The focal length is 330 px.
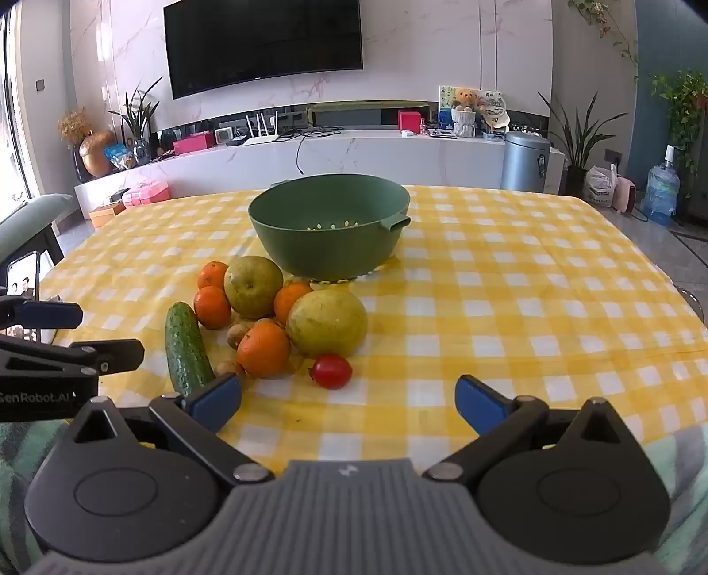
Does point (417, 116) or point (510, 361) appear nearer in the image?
point (510, 361)

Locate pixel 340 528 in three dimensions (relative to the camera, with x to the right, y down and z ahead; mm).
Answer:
(-1, 36, 42)

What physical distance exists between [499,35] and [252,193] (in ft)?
5.939

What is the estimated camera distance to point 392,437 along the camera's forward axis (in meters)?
0.219

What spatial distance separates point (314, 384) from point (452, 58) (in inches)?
77.14

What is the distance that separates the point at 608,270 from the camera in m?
0.368

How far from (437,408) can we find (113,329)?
0.361 meters

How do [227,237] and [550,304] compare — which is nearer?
[550,304]

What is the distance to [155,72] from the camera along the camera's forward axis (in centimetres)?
150.8

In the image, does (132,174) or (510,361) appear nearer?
(510,361)

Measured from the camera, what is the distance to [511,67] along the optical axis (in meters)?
1.424

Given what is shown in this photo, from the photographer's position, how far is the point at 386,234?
333 mm

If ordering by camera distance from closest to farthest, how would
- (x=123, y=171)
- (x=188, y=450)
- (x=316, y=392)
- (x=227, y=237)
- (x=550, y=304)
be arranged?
(x=188, y=450) → (x=316, y=392) → (x=550, y=304) → (x=227, y=237) → (x=123, y=171)

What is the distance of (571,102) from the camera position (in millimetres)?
1471

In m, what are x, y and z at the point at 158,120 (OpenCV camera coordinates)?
(-1.305, -1.218, 1.751)

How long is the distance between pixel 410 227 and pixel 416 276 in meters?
0.132

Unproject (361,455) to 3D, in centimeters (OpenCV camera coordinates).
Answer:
(0.8, 10.8, 20.9)

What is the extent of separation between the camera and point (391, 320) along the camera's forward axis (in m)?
0.316

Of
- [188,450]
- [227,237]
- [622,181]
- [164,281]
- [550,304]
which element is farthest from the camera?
[622,181]

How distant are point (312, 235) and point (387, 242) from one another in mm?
86

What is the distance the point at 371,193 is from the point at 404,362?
257 millimetres

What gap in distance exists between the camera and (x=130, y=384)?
25.2 cm

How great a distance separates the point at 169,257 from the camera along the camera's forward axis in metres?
0.449
